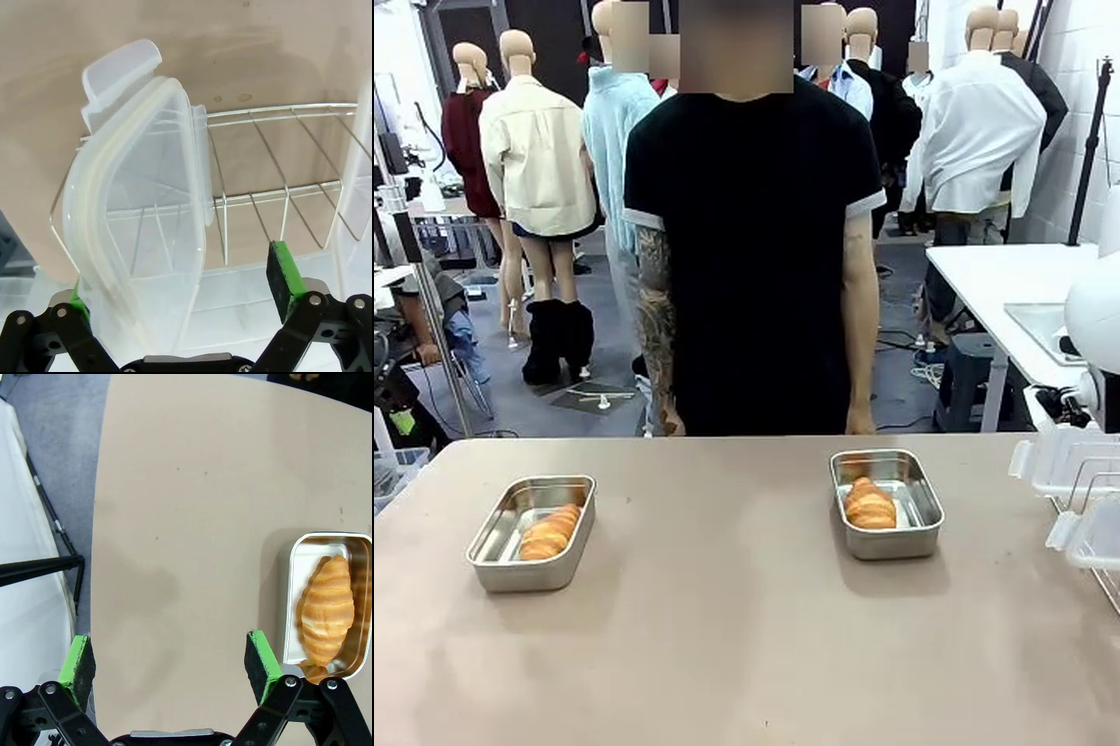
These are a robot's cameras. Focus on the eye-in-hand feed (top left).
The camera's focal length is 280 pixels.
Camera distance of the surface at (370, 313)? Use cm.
The camera is 8.0 cm from the surface at (370, 313).

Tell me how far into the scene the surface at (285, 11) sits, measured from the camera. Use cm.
Maybe 17.9 cm.

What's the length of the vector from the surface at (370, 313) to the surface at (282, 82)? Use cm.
18.9 cm

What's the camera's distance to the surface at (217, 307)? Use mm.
1331 mm, roughly.

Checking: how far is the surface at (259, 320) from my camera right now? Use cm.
I'd say 122.5 cm.

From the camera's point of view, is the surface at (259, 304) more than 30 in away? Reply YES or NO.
YES.

